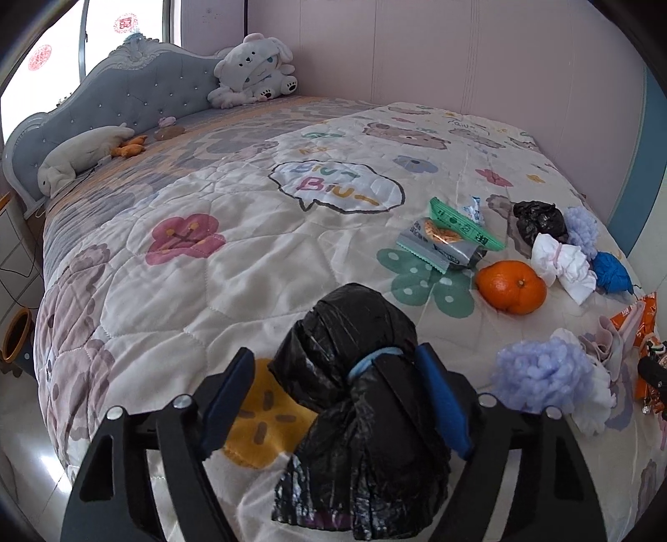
Pixel 471,426 from pixel 357,359, distance? (in millimeters) Answer: 55
How far is pixel 386,327 from where the picture was taken? (in millimeters) Answer: 114
For pixel 342,365 and pixel 206,160, which is farther from the camera? Answer: pixel 206,160
Quick one: depth of pixel 502,132? (in millimeters) Answer: 961
